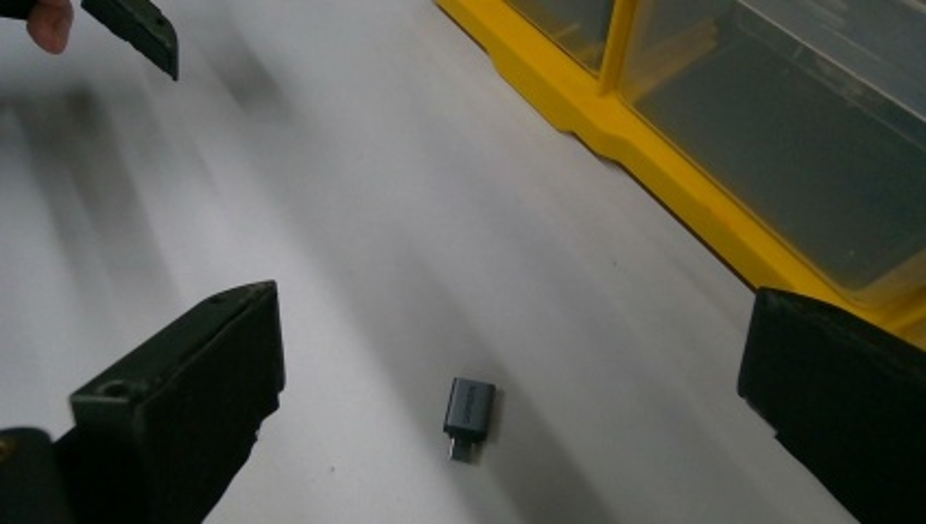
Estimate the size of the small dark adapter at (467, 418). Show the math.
Physical span ≈ 2.6 cm
Edges: (459, 458), (475, 381)
Span in the image = sqrt((475 - 459)^2 + (458 - 381)^2) = 79 px
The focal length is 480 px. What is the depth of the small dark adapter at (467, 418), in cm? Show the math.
Distance = focal length * physical span / span in the image = 480 * 2.6 / 79 = 15.8 cm
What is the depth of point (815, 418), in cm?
7.5
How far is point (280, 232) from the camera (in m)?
0.207
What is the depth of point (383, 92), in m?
0.239
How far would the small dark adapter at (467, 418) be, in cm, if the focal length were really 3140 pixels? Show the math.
Distance = focal length * physical span / span in the image = 3140 * 2.6 / 79 = 103.3 cm
